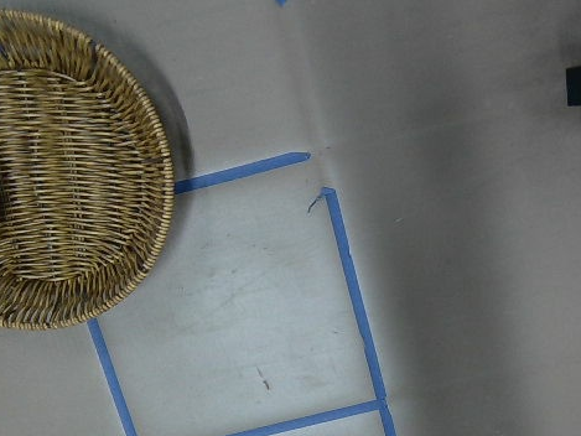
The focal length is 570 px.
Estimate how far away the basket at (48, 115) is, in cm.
44.4
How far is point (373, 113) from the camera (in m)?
0.48
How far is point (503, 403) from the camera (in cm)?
53.0
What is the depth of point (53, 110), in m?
0.47
